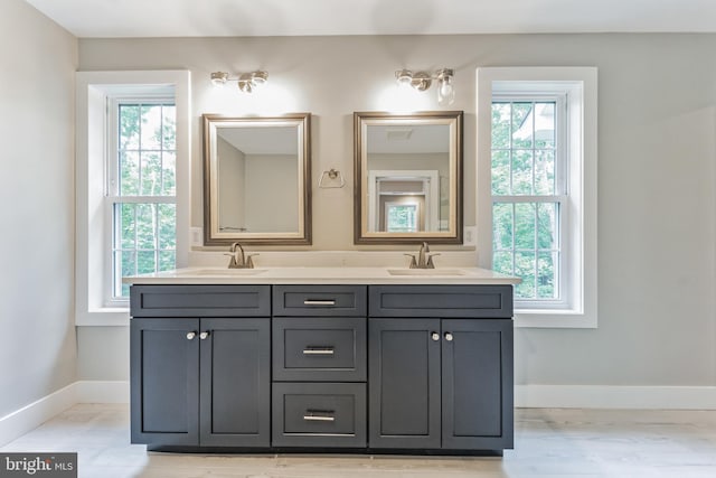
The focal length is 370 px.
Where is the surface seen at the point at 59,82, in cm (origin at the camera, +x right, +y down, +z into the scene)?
(-184, -97, 228)

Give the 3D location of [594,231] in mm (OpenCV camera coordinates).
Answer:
(1495, -49, 2336)

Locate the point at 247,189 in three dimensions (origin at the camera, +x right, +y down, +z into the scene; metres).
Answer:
(-0.71, -0.32, 2.38)

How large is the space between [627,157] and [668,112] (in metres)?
0.38

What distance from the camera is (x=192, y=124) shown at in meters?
2.40

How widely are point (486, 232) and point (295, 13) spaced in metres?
1.74

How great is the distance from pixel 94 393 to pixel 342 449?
67.9 inches

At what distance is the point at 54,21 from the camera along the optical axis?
7.29 ft

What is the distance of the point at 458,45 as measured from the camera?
2363 mm

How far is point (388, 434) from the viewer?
173 centimetres

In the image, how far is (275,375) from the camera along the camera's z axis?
1742mm

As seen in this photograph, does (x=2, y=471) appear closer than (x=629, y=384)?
Yes

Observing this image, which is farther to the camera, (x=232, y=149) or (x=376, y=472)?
(x=232, y=149)

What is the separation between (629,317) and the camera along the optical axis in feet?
7.70

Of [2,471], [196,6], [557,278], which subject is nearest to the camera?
[2,471]

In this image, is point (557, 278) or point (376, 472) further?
point (557, 278)

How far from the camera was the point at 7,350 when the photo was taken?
1948 mm

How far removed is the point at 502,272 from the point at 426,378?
1.12 metres

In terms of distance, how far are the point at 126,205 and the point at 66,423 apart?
1364 mm

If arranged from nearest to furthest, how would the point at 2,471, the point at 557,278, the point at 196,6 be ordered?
the point at 2,471 → the point at 196,6 → the point at 557,278

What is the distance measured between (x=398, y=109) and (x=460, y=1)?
65 centimetres

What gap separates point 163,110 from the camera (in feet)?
8.34

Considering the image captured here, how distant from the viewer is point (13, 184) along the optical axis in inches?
77.8
